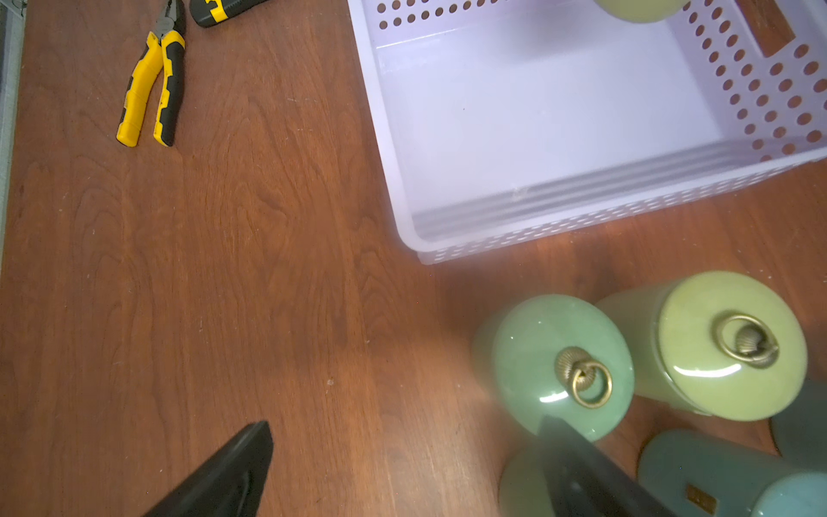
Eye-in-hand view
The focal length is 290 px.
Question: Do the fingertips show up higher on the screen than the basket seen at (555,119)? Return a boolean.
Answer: false

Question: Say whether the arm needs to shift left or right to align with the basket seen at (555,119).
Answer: right

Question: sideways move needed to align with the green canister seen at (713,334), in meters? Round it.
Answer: right 0.17 m

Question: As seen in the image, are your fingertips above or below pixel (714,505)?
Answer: above

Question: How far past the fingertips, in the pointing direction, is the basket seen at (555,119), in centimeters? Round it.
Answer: 26 cm

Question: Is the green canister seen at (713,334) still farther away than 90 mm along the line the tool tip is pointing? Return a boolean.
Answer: false

